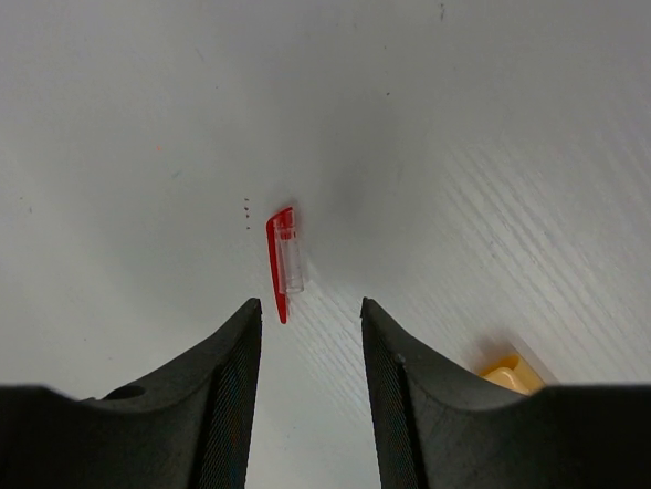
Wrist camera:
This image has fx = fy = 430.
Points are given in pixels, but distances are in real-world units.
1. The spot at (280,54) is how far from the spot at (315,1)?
~0.9 inches.
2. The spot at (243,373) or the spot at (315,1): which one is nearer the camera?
The spot at (243,373).
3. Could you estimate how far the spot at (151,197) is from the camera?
~7.5 inches.
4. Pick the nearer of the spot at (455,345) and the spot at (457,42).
The spot at (457,42).
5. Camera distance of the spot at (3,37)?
~7.4 inches.
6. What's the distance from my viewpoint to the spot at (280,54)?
~6.6 inches.
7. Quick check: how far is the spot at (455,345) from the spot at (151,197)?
~5.8 inches.
